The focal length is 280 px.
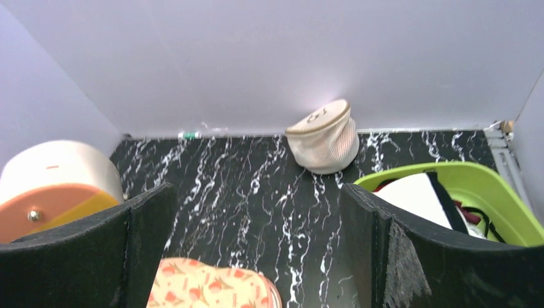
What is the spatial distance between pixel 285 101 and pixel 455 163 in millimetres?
418

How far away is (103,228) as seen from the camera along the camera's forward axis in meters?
0.083

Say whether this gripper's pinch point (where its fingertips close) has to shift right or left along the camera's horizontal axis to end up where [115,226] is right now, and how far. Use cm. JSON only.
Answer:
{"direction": "left", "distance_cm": 4.2}

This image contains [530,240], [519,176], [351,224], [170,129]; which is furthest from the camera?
[170,129]

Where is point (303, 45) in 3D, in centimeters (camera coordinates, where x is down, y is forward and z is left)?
(-24.9, 61.9, -7.0)

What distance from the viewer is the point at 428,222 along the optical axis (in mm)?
90

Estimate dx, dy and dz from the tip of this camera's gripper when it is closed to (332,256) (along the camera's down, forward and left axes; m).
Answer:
(0.178, 0.395, -0.126)

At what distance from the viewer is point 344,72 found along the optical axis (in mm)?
648

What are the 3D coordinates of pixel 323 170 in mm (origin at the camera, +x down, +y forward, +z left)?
(32, 656, -121)

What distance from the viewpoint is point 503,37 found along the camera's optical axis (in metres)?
0.520

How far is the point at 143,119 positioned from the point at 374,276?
97.2 cm

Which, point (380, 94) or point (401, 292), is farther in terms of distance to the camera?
point (380, 94)

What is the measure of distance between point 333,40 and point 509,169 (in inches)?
18.51

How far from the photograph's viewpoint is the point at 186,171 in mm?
803

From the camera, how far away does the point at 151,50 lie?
0.717 meters

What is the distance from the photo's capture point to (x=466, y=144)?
63.4 centimetres

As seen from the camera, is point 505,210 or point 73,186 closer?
point 505,210

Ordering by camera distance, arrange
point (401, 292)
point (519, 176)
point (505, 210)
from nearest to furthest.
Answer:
point (401, 292)
point (505, 210)
point (519, 176)

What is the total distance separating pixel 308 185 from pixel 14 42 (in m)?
0.839

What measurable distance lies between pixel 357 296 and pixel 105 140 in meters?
0.929

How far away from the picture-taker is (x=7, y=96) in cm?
70.2

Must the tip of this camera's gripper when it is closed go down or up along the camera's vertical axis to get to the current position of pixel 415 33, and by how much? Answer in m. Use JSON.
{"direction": "up", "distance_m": 0.263}

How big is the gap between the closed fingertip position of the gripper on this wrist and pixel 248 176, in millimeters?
590

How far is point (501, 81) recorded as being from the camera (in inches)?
22.90

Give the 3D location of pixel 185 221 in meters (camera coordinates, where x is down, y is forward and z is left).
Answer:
(0.160, 0.687, 0.214)

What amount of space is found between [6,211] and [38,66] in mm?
470

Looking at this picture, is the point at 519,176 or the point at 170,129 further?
the point at 170,129
